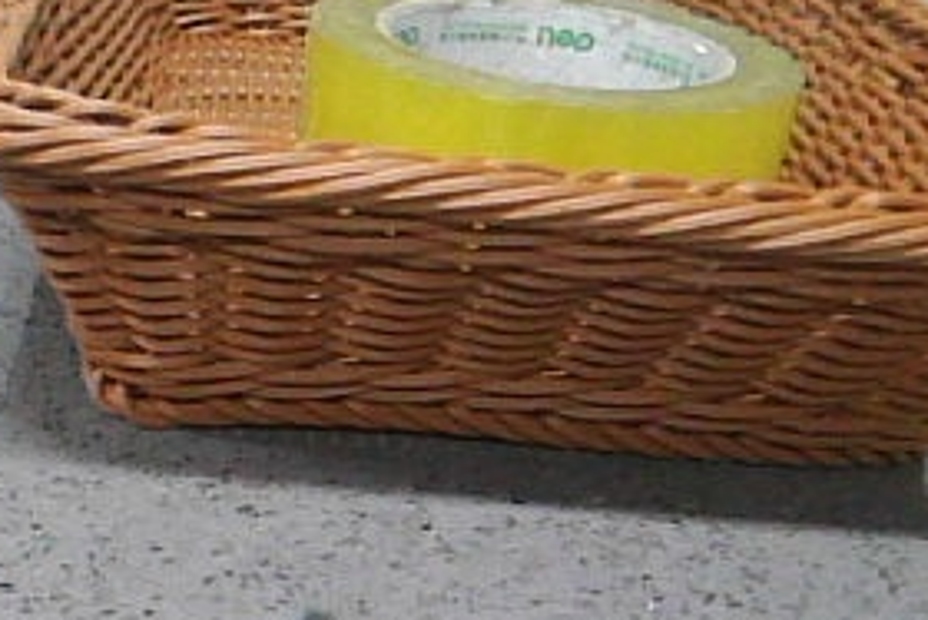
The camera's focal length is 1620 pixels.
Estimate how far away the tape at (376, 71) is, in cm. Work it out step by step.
Physical span ~ 10.4 cm
Edge pixels: (306, 49), (796, 104)
Span in the image = sqrt((796 - 306)**2 + (104 - 49)**2) = 493 px
Distance = focal length * physical span / span in the image = 1620 * 10.4 / 493 = 34.2 cm
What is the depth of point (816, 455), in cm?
32.7
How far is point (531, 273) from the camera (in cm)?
27.9
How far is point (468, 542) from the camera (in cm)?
29.3
